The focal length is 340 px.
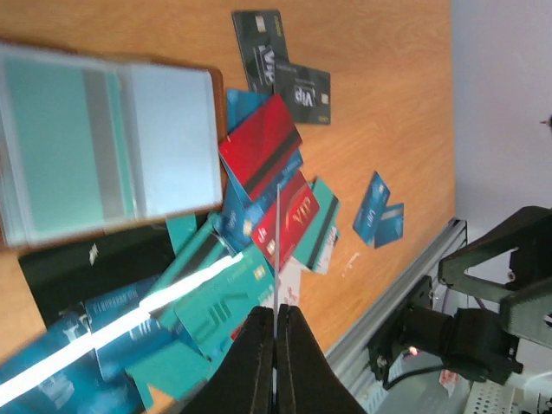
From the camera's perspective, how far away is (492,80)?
58.6 centimetres

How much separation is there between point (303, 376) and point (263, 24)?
11.29 inches

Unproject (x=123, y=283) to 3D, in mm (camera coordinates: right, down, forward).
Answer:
(-99, 50, 218)

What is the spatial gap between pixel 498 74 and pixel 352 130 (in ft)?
1.237

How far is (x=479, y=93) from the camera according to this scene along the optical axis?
23.80 inches

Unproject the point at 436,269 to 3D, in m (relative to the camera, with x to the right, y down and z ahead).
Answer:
(0.292, 0.114, 0.618)

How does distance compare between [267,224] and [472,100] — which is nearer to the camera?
[267,224]

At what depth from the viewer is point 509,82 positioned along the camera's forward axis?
1.880ft

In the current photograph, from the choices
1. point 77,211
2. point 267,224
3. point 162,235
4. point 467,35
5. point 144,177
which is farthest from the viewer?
point 467,35

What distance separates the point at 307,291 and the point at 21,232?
0.859 feet

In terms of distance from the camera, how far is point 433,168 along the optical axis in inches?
22.56

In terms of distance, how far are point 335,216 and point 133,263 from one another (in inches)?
8.89

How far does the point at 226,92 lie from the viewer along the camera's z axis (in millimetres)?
261

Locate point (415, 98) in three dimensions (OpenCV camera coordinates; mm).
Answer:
(205, -160, 498)

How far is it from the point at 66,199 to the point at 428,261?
56.5cm

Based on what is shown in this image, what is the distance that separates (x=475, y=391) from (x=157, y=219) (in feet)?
3.108

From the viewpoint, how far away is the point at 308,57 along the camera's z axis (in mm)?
324

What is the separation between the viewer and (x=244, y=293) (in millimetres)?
285

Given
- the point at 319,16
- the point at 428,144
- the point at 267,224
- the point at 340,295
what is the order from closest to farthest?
the point at 267,224
the point at 319,16
the point at 340,295
the point at 428,144

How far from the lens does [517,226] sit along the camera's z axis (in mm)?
201

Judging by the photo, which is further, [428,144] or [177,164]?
[428,144]

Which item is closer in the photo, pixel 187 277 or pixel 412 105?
pixel 187 277

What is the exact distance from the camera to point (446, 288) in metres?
0.645
